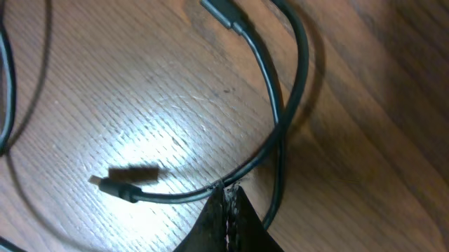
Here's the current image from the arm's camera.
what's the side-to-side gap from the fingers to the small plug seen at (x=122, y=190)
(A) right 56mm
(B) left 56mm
B
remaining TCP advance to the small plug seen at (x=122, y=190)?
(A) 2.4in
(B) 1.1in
B
